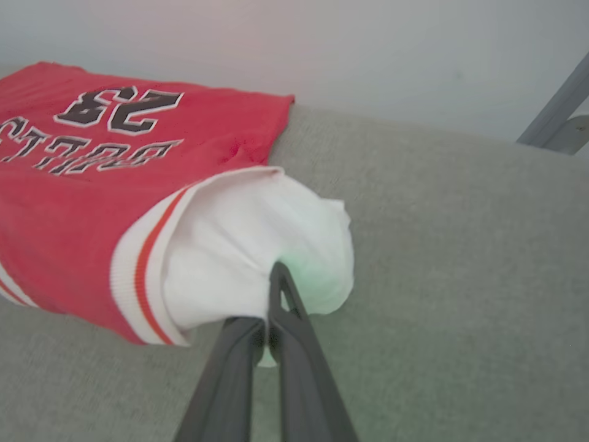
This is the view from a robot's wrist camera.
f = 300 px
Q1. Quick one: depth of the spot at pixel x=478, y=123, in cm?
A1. 40.3

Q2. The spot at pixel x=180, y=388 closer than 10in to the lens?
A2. Yes

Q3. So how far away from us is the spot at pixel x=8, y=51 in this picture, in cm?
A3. 41.1

